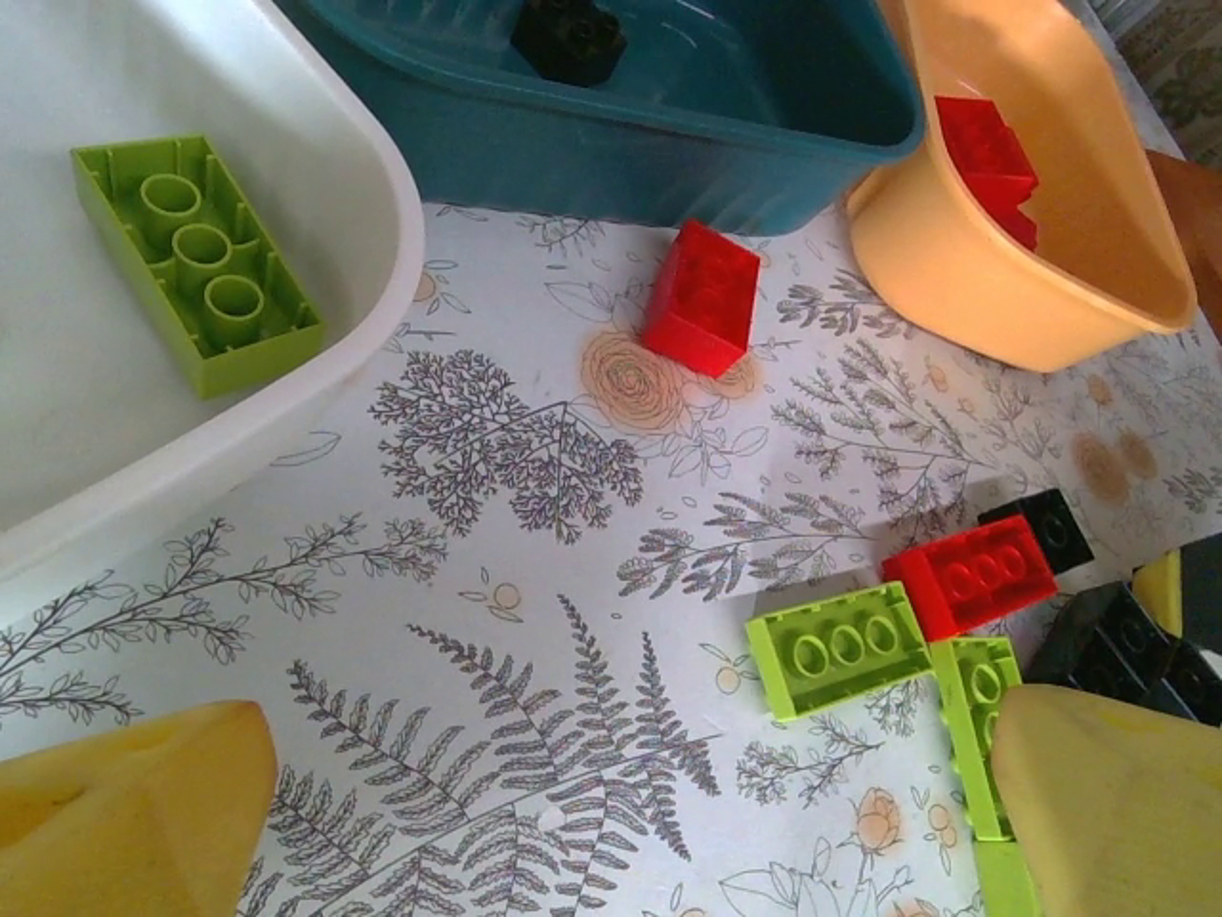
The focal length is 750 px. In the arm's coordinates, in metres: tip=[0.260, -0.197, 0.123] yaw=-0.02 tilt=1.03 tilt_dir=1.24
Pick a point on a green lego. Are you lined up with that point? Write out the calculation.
Green lego: pixel (835, 652)
Where the gripper would land if lowered straight down: (430, 797)
Offset right in the image ≈ 0.120 m
Offset up in the image ≈ 0.043 m
Image right, in the arm's axes = (cos(yaw), sin(yaw)) = (cos(-0.02), sin(-0.02)) = (1.000, -0.020)
Image up, in the arm's axes = (-sin(yaw), cos(yaw)) = (0.020, 1.000)
Move = offset right × image right + offset up × image up = 0.120 × (1.000, -0.020) + 0.043 × (0.020, 1.000) = (0.121, 0.041) m
Target = tip + move = (0.260, -0.197) + (0.121, 0.041) = (0.381, -0.156) m
Distance to move = √(0.121² + 0.041²) = 0.128 m
Lined up (within 0.02 m)? 0.128 ≥ 0.02, so no
